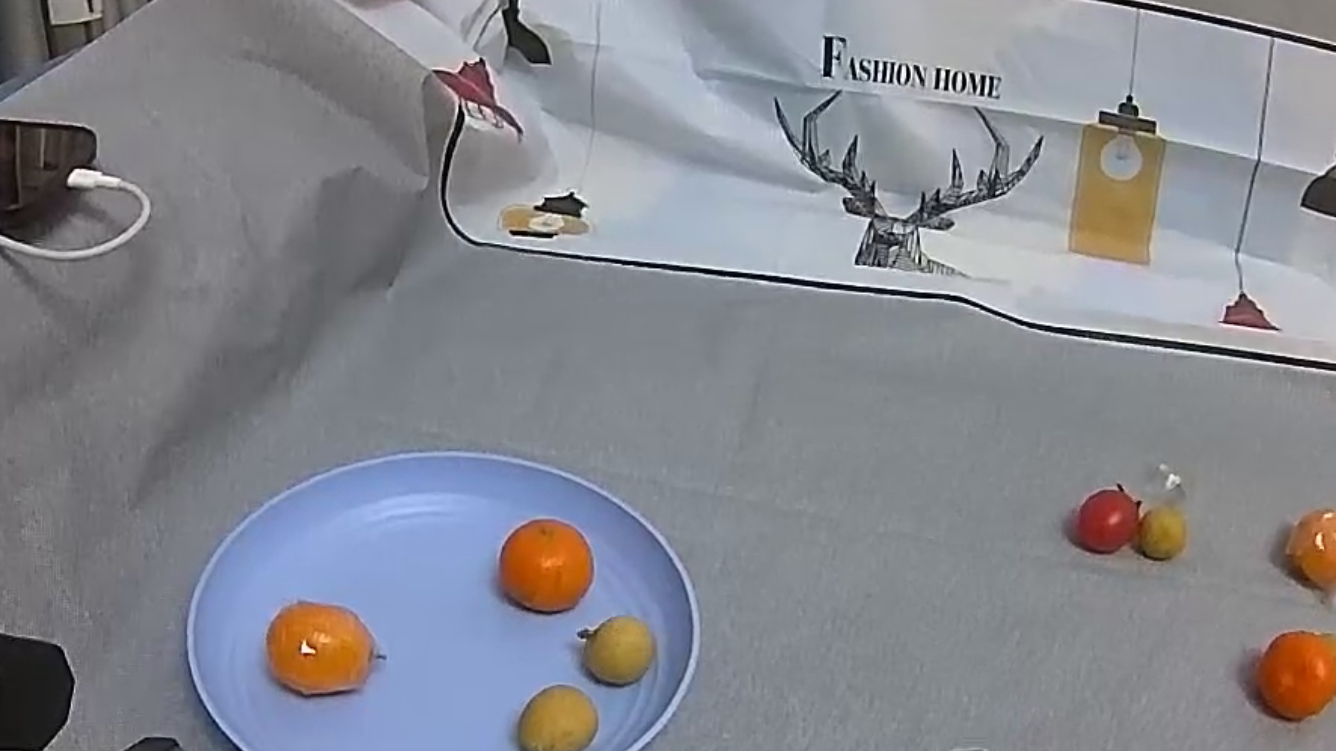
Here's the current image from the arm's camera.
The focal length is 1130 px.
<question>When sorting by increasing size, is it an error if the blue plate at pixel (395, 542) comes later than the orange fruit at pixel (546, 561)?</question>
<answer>No</answer>
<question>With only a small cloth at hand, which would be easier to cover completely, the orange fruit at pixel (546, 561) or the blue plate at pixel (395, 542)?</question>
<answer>The orange fruit</answer>
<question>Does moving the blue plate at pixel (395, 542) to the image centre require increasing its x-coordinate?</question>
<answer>Yes</answer>
